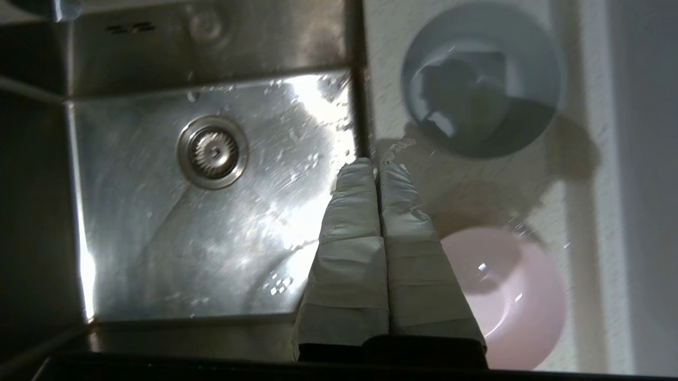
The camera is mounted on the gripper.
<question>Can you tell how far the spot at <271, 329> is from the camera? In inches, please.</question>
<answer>19.8 inches.</answer>
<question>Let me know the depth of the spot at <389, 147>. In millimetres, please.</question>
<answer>306 millimetres.</answer>
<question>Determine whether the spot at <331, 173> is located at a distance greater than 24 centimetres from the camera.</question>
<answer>Yes.</answer>
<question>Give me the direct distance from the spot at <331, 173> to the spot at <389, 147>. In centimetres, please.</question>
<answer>21.3 centimetres.</answer>
